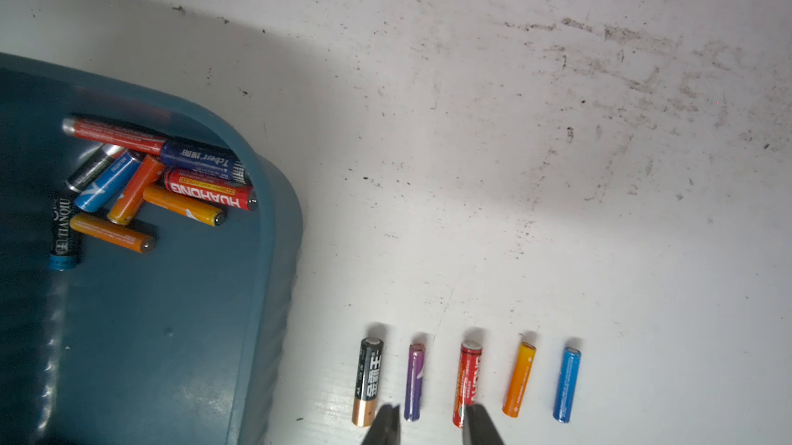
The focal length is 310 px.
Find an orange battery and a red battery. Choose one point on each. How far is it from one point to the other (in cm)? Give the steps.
Orange battery: at (189, 207), depth: about 17.8 cm
Red battery: at (471, 348), depth: about 18.7 cm
Offset in the image plane: about 18.0 cm
Depth offset = 18.7 - 17.8 = 0.9 cm
Straight-line distance = sqrt(offset in the image plane^2 + depth offset^2) = sqrt(18.0^2 + 0.9^2) = 18.0 cm
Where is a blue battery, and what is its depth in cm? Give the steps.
Position in the image: (570, 355)
Opposite edges: (560, 421), (573, 348)
Apparent size = sqrt((573 - 560)^2 + (421 - 348)^2) = 74 px
True size: about 4.4 cm
Depth = focal length * true size / apparent size = 310 * 4.4 / 74 = 18.4 cm
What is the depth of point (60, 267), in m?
0.181
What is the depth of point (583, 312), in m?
0.200
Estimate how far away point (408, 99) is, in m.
0.189
